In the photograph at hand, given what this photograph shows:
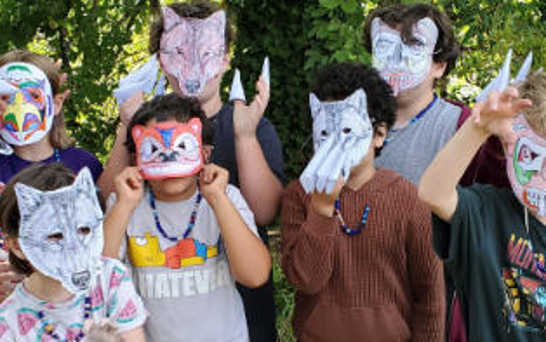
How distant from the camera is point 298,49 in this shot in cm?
629

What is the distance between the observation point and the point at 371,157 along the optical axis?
2485mm

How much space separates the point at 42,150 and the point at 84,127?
2.61 m

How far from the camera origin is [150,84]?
267 cm

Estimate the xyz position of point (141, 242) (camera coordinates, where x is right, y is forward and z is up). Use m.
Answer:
(-0.40, 2.39, -0.22)

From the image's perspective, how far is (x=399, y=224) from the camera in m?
2.44

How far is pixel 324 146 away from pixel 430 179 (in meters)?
0.37

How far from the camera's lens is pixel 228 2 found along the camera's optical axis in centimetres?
636

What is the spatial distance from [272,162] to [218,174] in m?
0.42

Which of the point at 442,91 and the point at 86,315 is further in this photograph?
the point at 442,91

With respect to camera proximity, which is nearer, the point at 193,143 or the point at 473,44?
the point at 193,143

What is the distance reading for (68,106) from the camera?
187 inches

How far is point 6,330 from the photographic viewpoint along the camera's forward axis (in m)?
1.97

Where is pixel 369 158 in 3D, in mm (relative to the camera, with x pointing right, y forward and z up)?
(291, 2480, 36)

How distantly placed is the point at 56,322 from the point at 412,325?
1.09m

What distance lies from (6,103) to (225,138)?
2.40ft

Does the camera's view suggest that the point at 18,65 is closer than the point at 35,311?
No

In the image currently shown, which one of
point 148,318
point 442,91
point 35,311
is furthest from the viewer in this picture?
point 442,91

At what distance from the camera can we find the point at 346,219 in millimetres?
2468

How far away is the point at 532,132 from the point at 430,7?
0.92 m

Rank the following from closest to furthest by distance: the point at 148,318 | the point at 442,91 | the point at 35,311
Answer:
the point at 35,311 → the point at 148,318 → the point at 442,91

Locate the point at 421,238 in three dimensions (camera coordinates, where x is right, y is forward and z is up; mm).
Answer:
(439, 2426, -203)

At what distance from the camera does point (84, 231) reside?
196cm
